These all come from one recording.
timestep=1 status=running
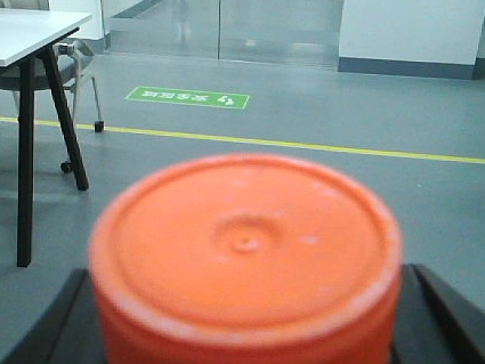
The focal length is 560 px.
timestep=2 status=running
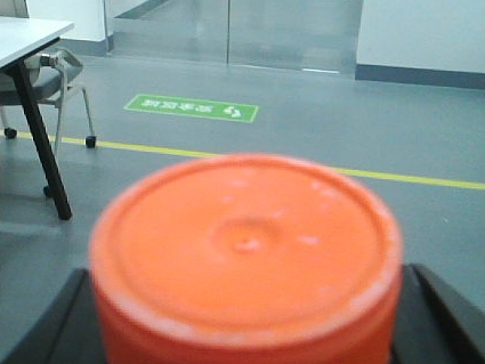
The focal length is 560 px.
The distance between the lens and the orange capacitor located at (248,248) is 0.3 ft.
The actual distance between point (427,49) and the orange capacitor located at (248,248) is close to 12.8 ft.
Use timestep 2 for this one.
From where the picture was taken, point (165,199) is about 0.3 ft away.
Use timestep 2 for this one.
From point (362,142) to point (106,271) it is 9.5 ft.
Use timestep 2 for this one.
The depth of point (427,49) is 12.1 ft.
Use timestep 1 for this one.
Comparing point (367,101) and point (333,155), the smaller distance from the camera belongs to point (333,155).
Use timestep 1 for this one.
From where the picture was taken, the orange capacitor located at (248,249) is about 0.3 ft away.
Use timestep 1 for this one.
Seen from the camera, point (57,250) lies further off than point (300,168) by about 6.3 ft.
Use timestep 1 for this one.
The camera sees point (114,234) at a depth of 0.3 ft.
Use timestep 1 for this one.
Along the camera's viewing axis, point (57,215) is 7.3 ft out.
